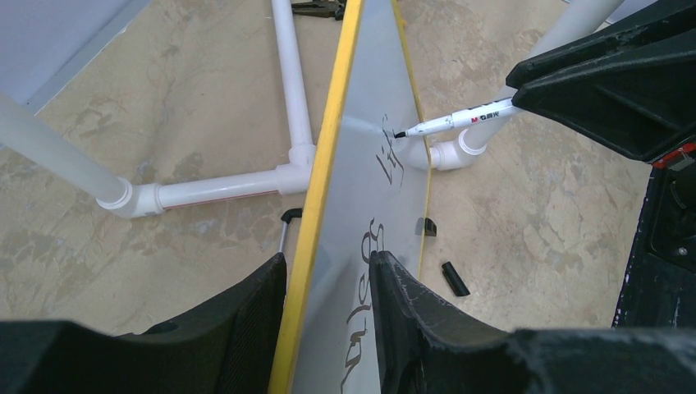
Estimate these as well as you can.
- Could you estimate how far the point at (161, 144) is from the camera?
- That's 410 millimetres.
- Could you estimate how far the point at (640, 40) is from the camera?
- That's 172 millimetres.
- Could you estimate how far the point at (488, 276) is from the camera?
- That's 404 millimetres.
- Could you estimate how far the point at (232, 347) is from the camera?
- That's 79 millimetres.
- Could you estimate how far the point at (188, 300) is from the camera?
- That's 363 millimetres.
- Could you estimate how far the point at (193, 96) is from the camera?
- That's 433 millimetres.
